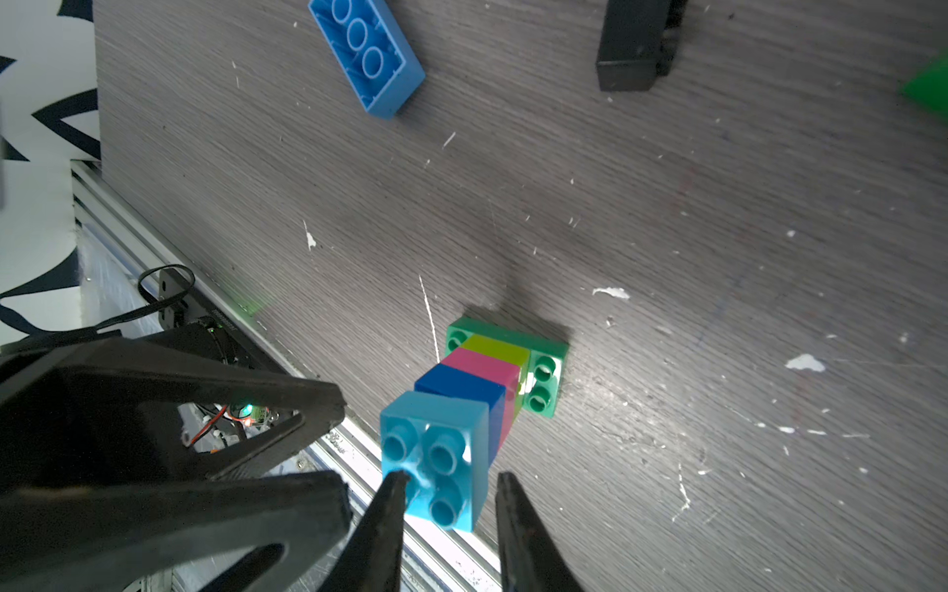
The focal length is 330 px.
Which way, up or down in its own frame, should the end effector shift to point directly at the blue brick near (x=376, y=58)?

up

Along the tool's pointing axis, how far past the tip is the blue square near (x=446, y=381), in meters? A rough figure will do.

0.04m

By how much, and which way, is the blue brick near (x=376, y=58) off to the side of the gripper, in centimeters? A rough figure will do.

4cm to the left

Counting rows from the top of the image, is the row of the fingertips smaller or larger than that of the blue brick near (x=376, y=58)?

larger

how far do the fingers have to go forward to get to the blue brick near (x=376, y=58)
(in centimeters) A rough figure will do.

14cm

